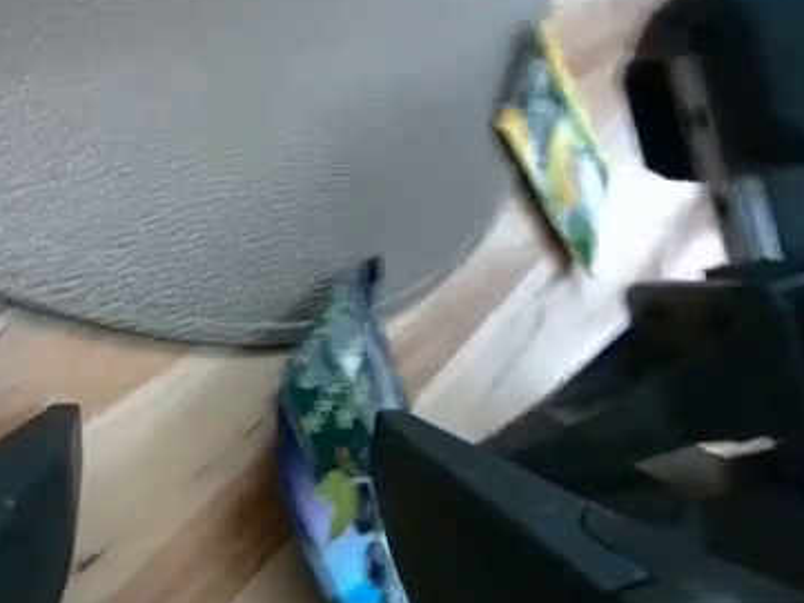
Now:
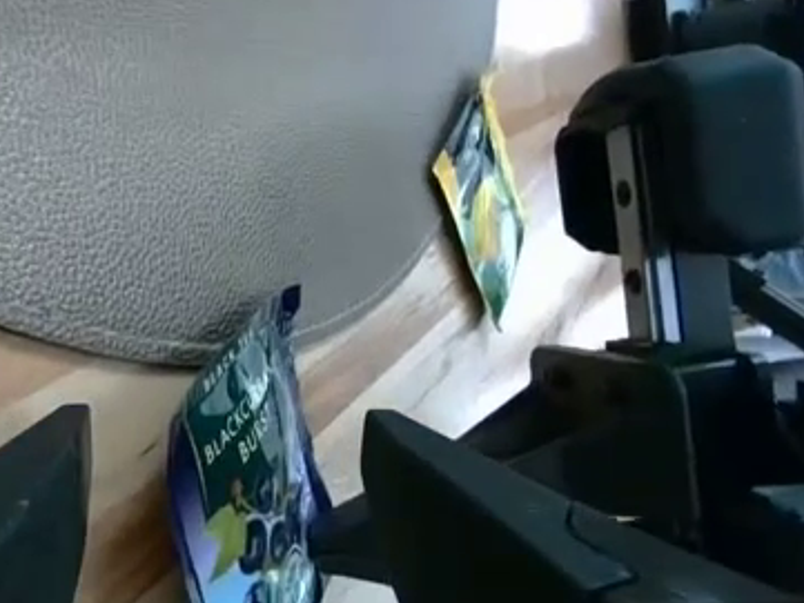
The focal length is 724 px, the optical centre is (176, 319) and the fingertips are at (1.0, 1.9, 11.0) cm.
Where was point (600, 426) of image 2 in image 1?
[703, 353]
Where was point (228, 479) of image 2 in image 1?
[331, 447]
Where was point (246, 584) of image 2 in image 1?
[361, 544]
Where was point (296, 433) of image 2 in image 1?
[394, 397]
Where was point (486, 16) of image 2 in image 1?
out of view
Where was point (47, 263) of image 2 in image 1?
[141, 264]
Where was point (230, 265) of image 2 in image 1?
[308, 246]
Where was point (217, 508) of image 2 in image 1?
[323, 475]
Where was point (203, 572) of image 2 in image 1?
[320, 537]
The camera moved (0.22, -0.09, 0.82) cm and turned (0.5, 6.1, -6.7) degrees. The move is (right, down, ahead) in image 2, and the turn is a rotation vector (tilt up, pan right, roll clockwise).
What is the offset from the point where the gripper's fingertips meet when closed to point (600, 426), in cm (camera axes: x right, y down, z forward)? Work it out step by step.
In image 1: (703, 353)
Lens distortion: small, but there's too little parallax to triangulate reliably
Depth by eye ~ 15.0 cm
Right of the camera = (x - centre x) * depth / focal length = (600 - 176) * 15.0 / 724 = 8.8 cm
Down from the camera = (y - centre y) * depth / focal length = (426 - 319) * 15.0 / 724 = 2.2 cm
Offset = (right, down, depth) - fingertips = (8.8, 2.2, 15.0) - (1.0, 1.9, 11.0) = (7.8, 0.3, 4.0) cm
Between the fingers? no
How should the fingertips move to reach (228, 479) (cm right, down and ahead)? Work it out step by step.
In image 1: (331, 447)
Lens distortion: small
With the camera's turn undone = (331, 447) rotated by (-0.5, -6.1, 6.7) degrees = (236, 464)
Parallax in y = 464 - 479 = -15 px
Pixels from centre = 464 - 319 = 145 px
Depth = (focal length * move down - pixels from centre * move ahead) / parallax = (724 * (-0.09) - 145 * 0.82) / (-15) = (-65.16 - 118.9) / (-15) = -184.06 / (-15) = 12.3 cm
Right of the camera = (x - centre x) * depth / focal length = (228 - 176) * 12.3 / 724 = 0.9 cm
Down from the camera = (y - centre y) * depth / focal length = (479 - 319) * 12.3 / 724 = 2.7 cm
Offset = (right, down, depth) - fingertips = (0.9, 2.7, 12.3) - (1.0, 1.9, 11.0) = (-0.1, 0.8, 1.3) cm
Between the fingers? maybe
